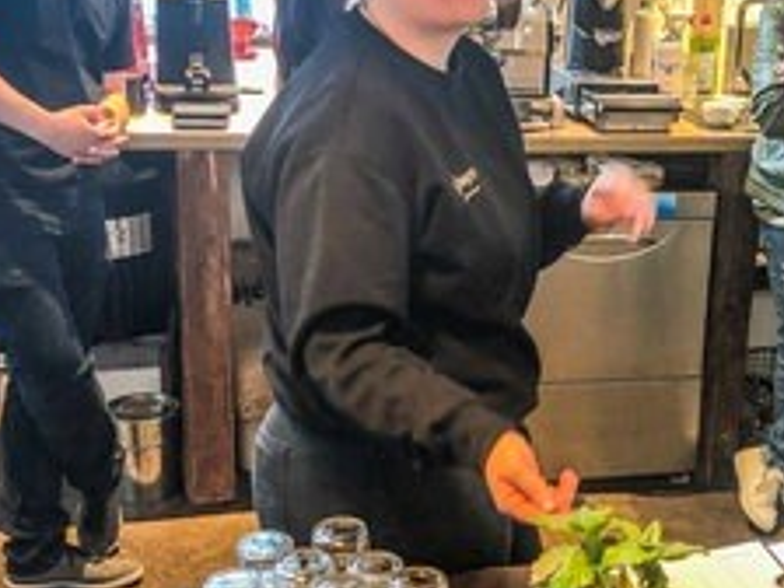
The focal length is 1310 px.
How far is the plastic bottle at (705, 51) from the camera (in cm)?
379.9
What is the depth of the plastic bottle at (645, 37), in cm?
363.1
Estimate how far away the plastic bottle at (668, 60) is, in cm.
353.1
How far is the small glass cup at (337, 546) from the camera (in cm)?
132.5
